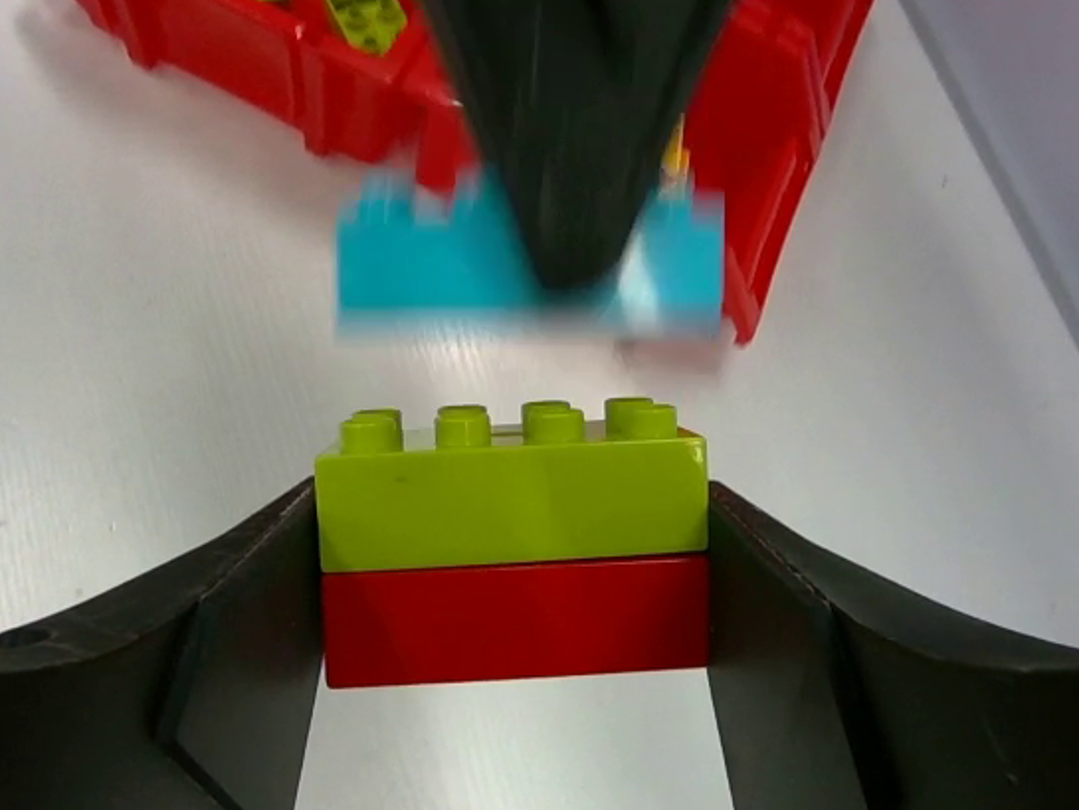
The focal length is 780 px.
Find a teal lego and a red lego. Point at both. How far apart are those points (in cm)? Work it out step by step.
Teal lego: pixel (420, 260), depth ≈ 13.7 cm
Red lego: pixel (561, 618), depth ≈ 12.5 cm
Offset in the image plane ≈ 6.4 cm
Depth offset = 13.7 − 12.5 = 1.2 cm
Straight-line distance = √(offset in the image plane² + depth offset²) = √(6.4² + 1.2²) = 6.5 cm
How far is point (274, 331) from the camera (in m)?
0.332
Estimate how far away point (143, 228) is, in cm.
33.3
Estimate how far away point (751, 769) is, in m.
0.106
